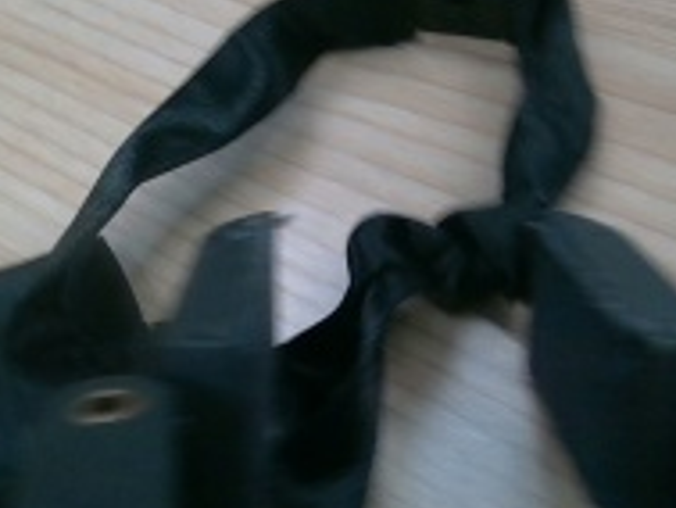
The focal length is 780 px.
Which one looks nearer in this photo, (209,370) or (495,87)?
(209,370)

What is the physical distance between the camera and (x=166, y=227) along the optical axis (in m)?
0.12

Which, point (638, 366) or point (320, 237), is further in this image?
point (320, 237)

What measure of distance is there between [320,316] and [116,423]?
0.04 meters

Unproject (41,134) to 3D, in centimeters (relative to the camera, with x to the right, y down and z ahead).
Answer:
(-5.5, -2.2, 14.3)

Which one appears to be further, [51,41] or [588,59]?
[51,41]

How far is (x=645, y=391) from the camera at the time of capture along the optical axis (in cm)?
6.9

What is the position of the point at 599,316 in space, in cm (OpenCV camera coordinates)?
(2.5, 0.6, 7.4)

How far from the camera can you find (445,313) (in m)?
0.10

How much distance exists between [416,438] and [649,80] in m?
0.07

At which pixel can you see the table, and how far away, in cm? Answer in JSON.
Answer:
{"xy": [377, 166], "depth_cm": 12.9}

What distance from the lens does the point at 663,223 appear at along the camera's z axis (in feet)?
0.38

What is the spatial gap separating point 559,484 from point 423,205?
47 mm

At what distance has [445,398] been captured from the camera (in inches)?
4.24

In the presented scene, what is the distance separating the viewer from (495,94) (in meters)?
0.13

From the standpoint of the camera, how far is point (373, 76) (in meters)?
0.14

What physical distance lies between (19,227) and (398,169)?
0.214 feet

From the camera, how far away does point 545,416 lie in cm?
10.4
